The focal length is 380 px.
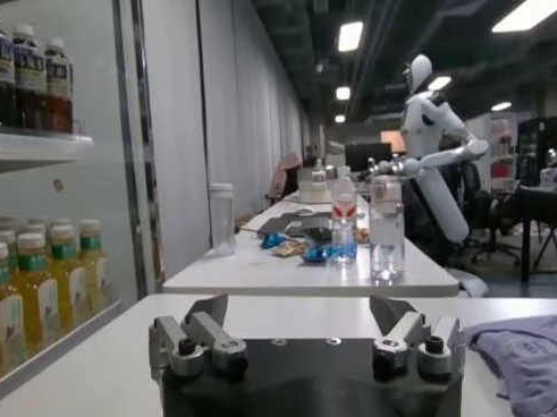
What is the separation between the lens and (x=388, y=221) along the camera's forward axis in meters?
0.734

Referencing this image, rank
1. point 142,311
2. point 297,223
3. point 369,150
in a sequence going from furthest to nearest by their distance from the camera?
point 369,150, point 297,223, point 142,311

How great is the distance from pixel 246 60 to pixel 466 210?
3115 millimetres

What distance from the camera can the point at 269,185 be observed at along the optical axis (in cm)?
590.6

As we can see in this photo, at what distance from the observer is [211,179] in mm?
3285

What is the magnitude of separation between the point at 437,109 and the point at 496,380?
1906mm

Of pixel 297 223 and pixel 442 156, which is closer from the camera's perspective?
pixel 297 223

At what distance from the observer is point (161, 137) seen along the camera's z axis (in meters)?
2.408

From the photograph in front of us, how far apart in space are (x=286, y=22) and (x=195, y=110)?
136.64 inches

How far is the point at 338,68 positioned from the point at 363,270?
6695 mm

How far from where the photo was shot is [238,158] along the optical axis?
13.833ft

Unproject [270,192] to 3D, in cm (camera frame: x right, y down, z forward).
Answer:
(-11.5, -23.0, 528.5)

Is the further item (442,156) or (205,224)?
(205,224)

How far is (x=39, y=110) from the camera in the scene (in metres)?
0.673

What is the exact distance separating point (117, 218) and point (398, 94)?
5.902 m

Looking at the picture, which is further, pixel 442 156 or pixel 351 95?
pixel 351 95

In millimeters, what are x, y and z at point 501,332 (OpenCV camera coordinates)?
(261, 145, 433)

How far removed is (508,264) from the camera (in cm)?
346.5

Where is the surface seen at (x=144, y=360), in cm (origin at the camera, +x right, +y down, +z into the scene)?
(-16.9, 19.1, 46.3)

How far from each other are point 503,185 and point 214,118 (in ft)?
12.663

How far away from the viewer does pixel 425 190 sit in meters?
2.216

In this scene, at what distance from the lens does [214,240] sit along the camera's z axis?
102.6 centimetres

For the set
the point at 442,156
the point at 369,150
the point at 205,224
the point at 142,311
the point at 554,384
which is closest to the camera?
the point at 554,384
